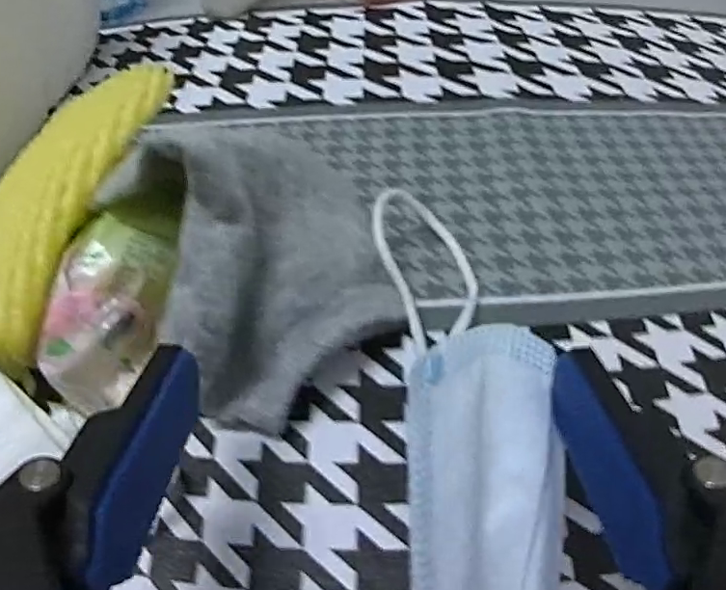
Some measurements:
| the grey sock at pixel 268,255 z-depth | 14.6 cm |
| pixel of the floral packet | 102,314 |
| pixel of the pale blue face mask | 483,497 |
| depth to the black-and-white houndstooth tablecloth at pixel 566,64 | 27.0 cm |
